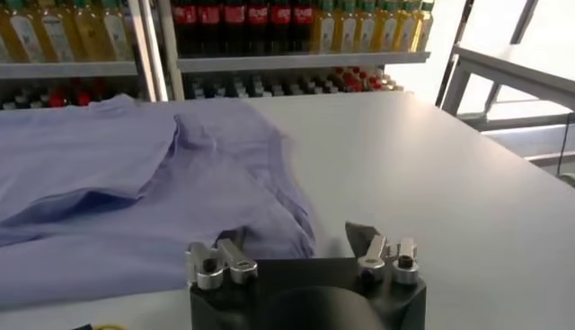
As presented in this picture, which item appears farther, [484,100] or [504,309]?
[484,100]

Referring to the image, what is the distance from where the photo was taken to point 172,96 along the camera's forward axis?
36.97 inches

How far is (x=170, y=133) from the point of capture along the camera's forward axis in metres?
0.358

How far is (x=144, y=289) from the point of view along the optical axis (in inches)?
7.43

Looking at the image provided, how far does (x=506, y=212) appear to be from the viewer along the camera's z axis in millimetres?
267

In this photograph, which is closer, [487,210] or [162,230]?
[162,230]

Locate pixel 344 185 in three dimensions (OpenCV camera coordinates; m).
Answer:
(0.052, 0.016, 0.292)

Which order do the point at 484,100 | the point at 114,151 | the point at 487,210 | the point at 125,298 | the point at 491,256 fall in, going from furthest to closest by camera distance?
1. the point at 484,100
2. the point at 114,151
3. the point at 487,210
4. the point at 491,256
5. the point at 125,298

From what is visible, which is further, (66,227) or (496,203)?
(496,203)

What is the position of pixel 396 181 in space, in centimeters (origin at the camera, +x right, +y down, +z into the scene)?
(10.6, 1.3, 30.0)

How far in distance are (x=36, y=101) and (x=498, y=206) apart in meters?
1.244

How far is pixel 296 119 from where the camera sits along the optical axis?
1.343 ft

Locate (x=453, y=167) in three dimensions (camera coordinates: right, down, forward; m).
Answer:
(0.179, -0.002, 0.327)

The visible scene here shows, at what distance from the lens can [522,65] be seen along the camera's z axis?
733 mm

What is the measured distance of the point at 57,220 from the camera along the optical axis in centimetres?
23.2

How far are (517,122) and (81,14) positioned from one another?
2.744 meters

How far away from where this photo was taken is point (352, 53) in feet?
3.303

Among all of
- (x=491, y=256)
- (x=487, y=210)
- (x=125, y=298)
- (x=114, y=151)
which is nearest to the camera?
(x=125, y=298)

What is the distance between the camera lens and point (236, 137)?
359mm

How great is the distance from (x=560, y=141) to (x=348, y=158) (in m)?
2.613

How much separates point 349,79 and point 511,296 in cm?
108.1

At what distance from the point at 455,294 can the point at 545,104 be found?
9.522 ft

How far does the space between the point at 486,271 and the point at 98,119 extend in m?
0.447
